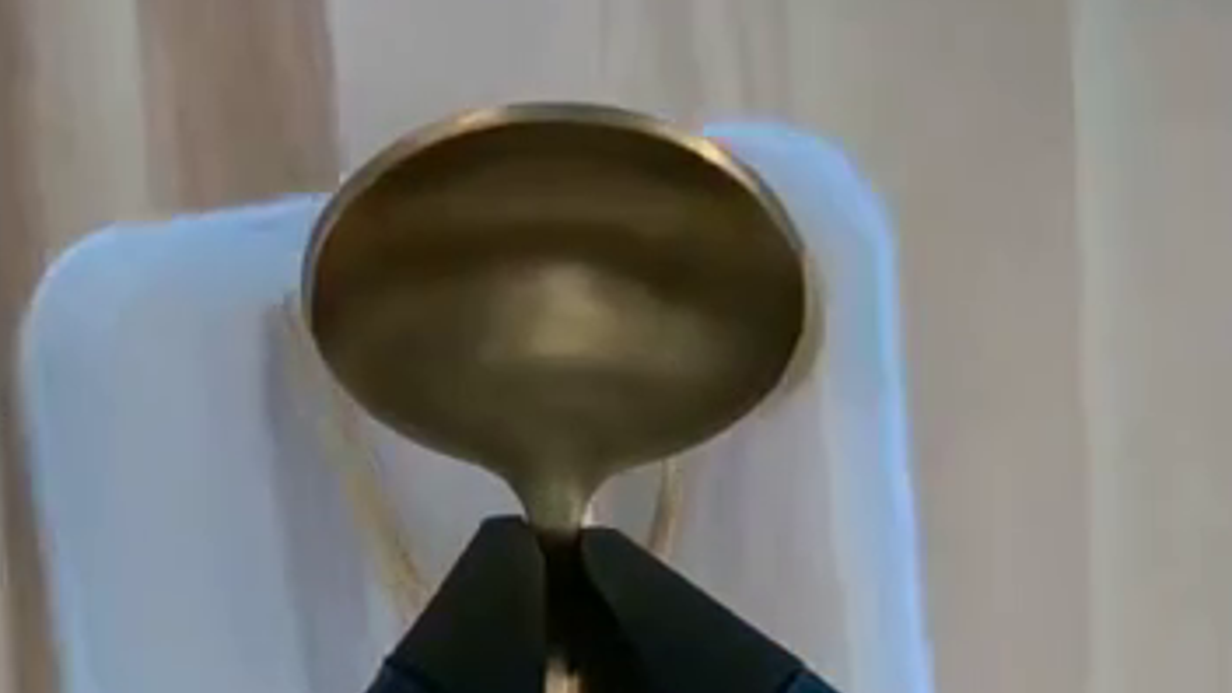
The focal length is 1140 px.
the spoon width (real)	39 mm
measured depth of the spoon	104 mm
